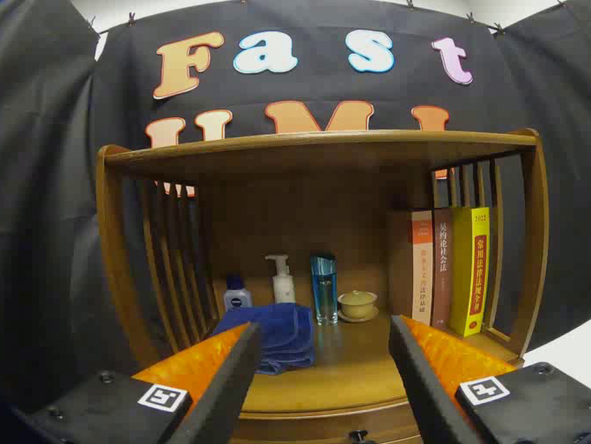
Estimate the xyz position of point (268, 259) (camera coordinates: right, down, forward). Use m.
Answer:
(-0.064, 0.101, 0.662)

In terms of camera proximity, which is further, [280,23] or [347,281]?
[280,23]

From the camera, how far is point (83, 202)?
0.812 metres

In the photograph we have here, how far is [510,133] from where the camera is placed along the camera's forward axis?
0.308 meters

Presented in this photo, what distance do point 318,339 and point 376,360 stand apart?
139 mm

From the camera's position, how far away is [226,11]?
834 millimetres

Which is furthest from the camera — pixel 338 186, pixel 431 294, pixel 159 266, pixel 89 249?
pixel 89 249

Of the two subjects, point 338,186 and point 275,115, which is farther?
point 275,115

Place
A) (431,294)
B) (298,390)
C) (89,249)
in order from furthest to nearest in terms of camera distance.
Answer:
(89,249)
(431,294)
(298,390)

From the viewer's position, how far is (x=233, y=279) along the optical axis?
0.625m

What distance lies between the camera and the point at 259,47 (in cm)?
84.7

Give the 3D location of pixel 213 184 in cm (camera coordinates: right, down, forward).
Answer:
(-19.2, -9.8, 63.6)

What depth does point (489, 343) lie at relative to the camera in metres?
0.387

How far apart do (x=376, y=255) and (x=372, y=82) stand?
0.688m

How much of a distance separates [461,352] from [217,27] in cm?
126.4

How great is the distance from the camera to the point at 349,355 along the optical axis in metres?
0.460

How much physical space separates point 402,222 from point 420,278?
5.26 inches

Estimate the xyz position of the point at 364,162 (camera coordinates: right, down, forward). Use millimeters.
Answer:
(118, -118, 467)

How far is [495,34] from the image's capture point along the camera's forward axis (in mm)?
855

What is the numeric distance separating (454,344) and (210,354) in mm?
109

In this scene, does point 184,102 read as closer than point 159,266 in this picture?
No

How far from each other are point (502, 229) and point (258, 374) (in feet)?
1.650

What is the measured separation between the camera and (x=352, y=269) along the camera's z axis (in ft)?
2.193
